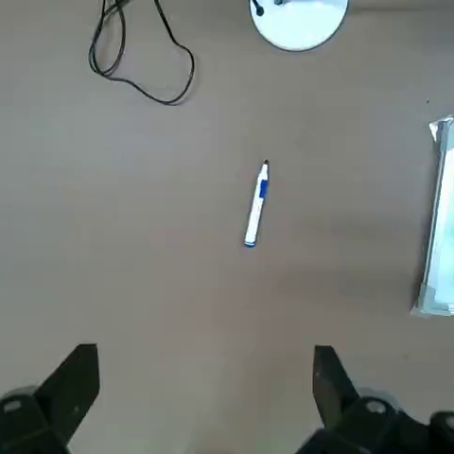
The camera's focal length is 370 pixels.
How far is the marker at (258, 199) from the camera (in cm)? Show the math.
True span ≈ 13.8 cm
Endpoints: (248, 247), (267, 160)
Span in the image = √((267 − 248)² + (247 − 160)²) = 89 px
Depth = focal length × true span ÷ span in the image = 370 × 13.8 ÷ 89 = 57.4 cm
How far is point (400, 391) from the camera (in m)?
0.60
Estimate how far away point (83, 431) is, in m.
0.65
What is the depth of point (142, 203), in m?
0.59
